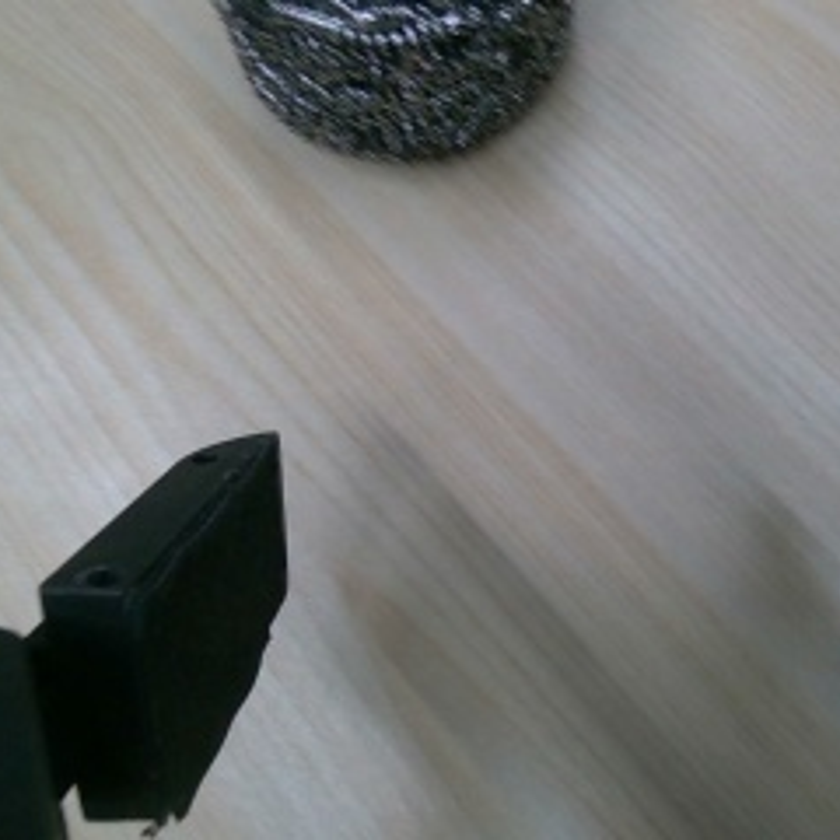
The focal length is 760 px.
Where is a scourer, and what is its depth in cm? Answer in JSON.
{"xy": [397, 68], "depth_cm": 11.1}
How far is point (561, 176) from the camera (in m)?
0.130
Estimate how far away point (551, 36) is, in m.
0.123
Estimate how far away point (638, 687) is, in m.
0.112
